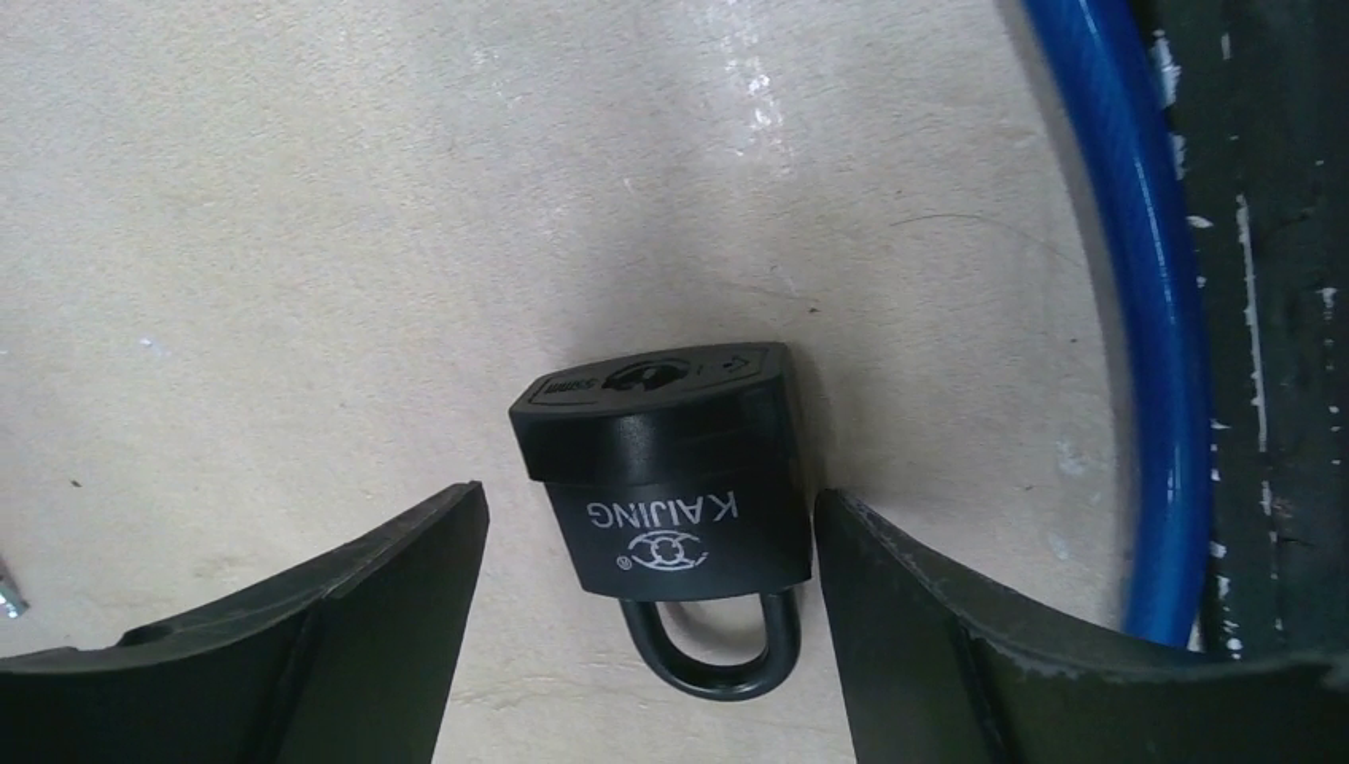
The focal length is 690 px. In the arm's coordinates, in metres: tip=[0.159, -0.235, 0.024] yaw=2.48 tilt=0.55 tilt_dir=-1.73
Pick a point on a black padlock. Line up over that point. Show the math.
Black padlock: at (657, 430)
Where the gripper would land: (648, 500)
Gap right in the image ≈ 0.006 m
Gap up in the image ≈ 0.023 m
Image right, in the arm's axes = (cos(yaw), sin(yaw)) = (cos(2.48), sin(2.48)) = (-0.789, 0.614)
Image up, in the arm's axes = (-sin(yaw), cos(yaw)) = (-0.614, -0.789)
Move = gap right · image right + gap up · image up = 0.006 · (-0.789, 0.614) + 0.023 · (-0.614, -0.789) = (-0.019, -0.014) m
New position = tip + move = (0.159, -0.235) + (-0.019, -0.014) = (0.140, -0.249) m
Distance to move = √((-0.019)² + (-0.014)²) = 0.024 m
Lined up before the move (within 0.02 m)? 0.024 ≥ 0.02, so no
